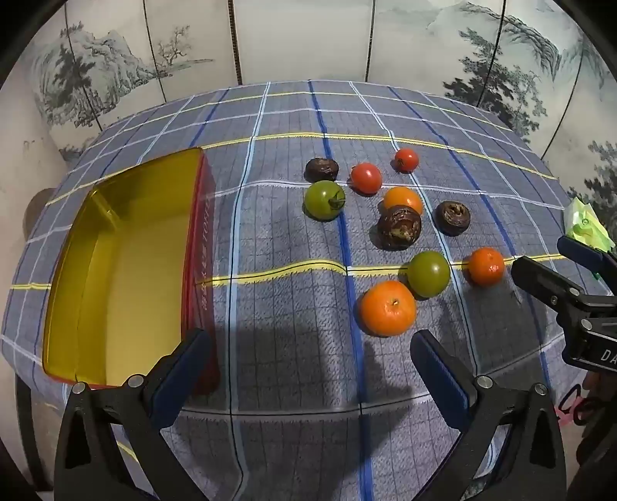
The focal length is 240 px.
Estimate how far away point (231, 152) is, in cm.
28.8
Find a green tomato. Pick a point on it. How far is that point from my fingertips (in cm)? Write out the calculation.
Where the fingertips would meet: pixel (308, 322), depth ≈ 13.1 cm
Green tomato: pixel (324, 197), depth ≈ 19.9 cm
Ahead = object depth − fingertip depth = 19.9 − 13.1 = 6.8 cm
Right of the fingertips ≈ 1.4 cm
Down from the fingertips ≈ -8.9 cm
Distance = √(ahead² + right² + down²) = √(6.8² + 1.4² + (-8.9)²) = 11.3 cm
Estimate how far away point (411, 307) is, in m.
0.147
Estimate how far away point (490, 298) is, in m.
0.177
